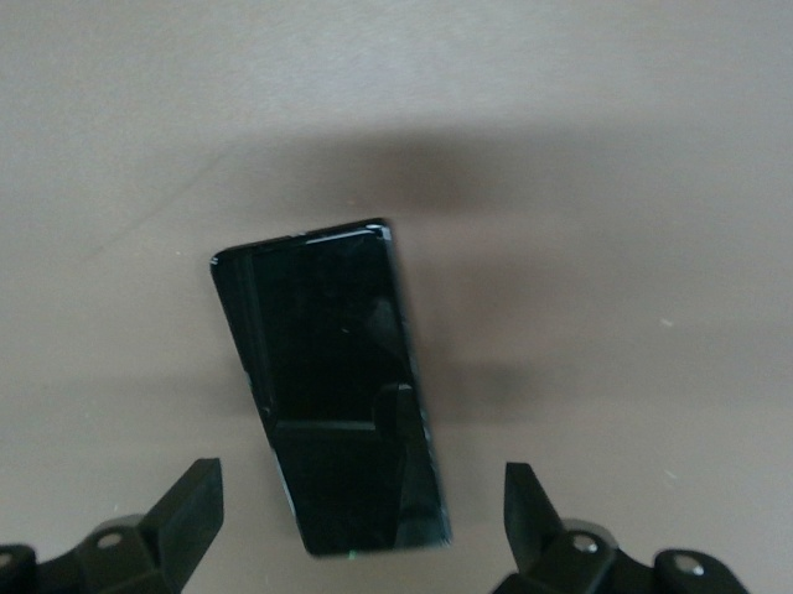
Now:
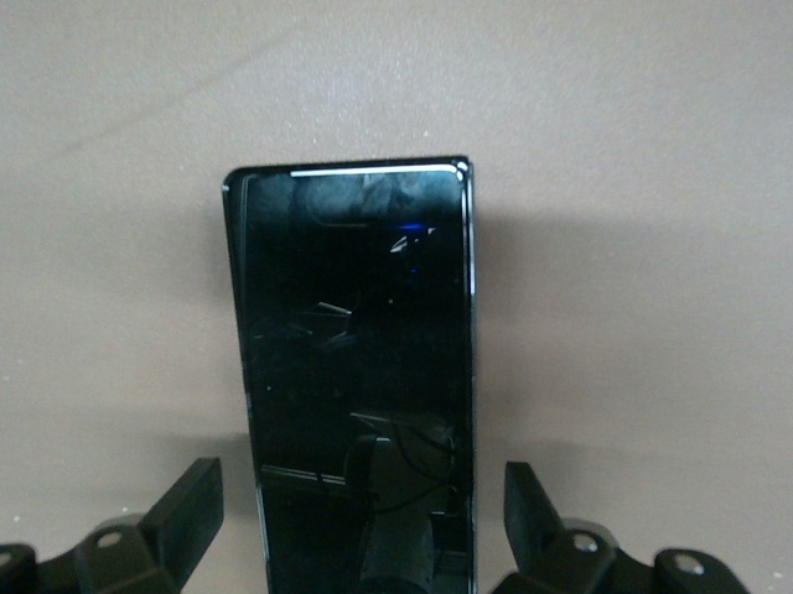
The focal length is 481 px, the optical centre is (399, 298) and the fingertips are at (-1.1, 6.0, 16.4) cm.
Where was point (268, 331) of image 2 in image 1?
[263, 362]
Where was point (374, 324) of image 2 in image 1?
[336, 347]
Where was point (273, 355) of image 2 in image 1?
[269, 378]
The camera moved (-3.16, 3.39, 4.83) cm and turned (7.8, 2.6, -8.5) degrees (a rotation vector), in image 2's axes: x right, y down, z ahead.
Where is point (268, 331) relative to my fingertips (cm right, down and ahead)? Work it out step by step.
Match in image 1: (263, 362)
Lens distortion: small
With the camera's turn undone = (263, 362) rotated by (-7.8, -2.6, 8.5) degrees = (222, 408)
Shift in y = 408 - 331 = 77 px
Pixels from centre = 408 - 298 = 110 px
Depth = (focal length × move down - pixels from centre × move ahead) / shift = (481 × 3.39 - 110 × 4.83) / 77 = (1630.59 - 531.3) / 77 = 1099.29 / 77 = 14.3 cm
Right of the camera = (x - centre x) × depth / focal length = (268 - 399) × 14.3 / 481 = -3.9 cm
Down from the camera = (y - centre y) × depth / focal length = (331 - 298) × 14.3 / 481 = 1.0 cm
Offset = (right, down, depth) - fingertips = (-3.9, 1.0, 14.3) - (-1.1, 6.0, 16.4) = (-2.8, -5.0, -2.1) cm
If I closed now, would that point be between the fingertips? no
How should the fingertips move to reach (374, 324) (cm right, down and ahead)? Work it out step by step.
Match in image 1: (336, 347)
Lens distortion: small
With the camera's turn undone = (336, 347) rotated by (-7.8, -2.6, 8.5) degrees = (300, 403)
Shift in y = 403 - 324 = 79 px
Pixels from centre = 403 - 298 = 105 px
Depth = (focal length × move down - pixels from centre × move ahead) / shift = (481 × 3.39 - 105 × 4.83) / 79 = (1630.59 - 507.15) / 79 = 1123.44 / 79 = 14.2 cm
Right of the camera = (x - centre x) × depth / focal length = (374 - 399) × 14.2 / 481 = -0.7 cm
Down from the camera = (y - centre y) × depth / focal length = (324 - 298) × 14.2 / 481 = 0.8 cm
Offset = (right, down, depth) - fingertips = (-0.7, 0.8, 14.2) - (-1.1, 6.0, 16.4) = (0.4, -5.2, -2.2) cm
If I closed now, would that point be between the fingertips? no
